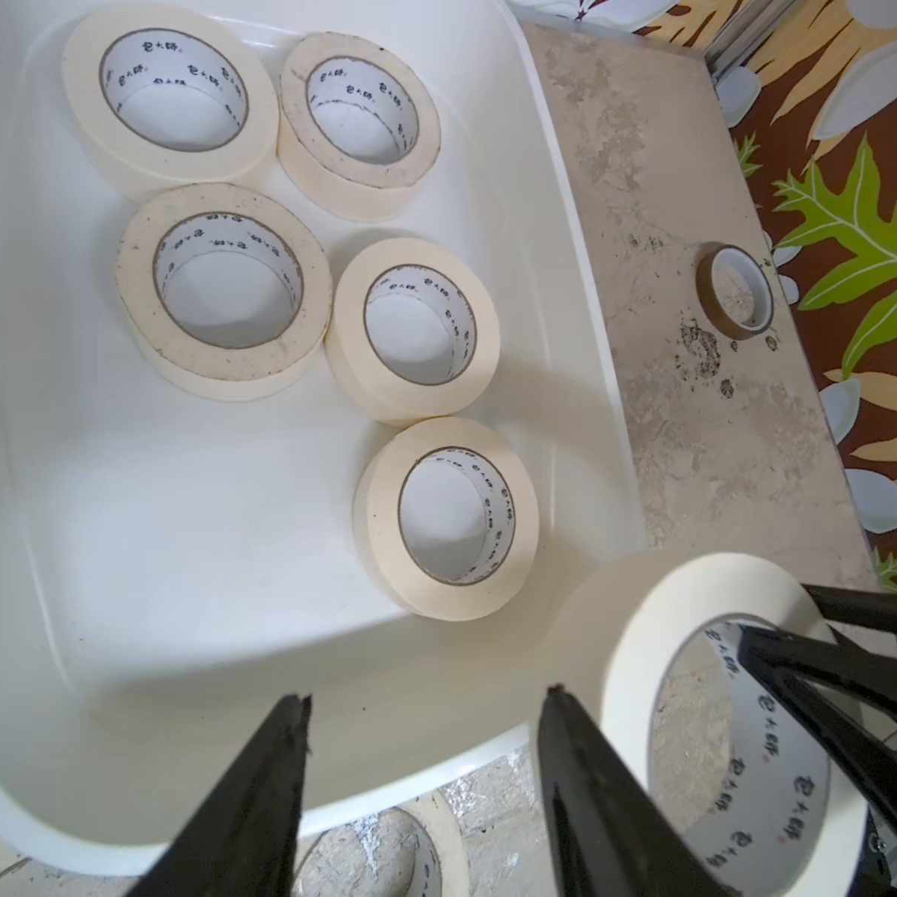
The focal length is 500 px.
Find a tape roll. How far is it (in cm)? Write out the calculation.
Position in the image: (137, 48)
Edge pixels: (73, 112), (270, 81)
Size in pixels = sqrt((270 - 73)^2 + (112 - 81)^2) = 199 px
Physical size ≈ 11.5 cm
Distance = focal length * physical size / size in pixels = 500 * 11.5 / 199 = 28.9 cm
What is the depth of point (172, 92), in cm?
33.8
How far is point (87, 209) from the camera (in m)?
0.30
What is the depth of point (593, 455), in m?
0.32
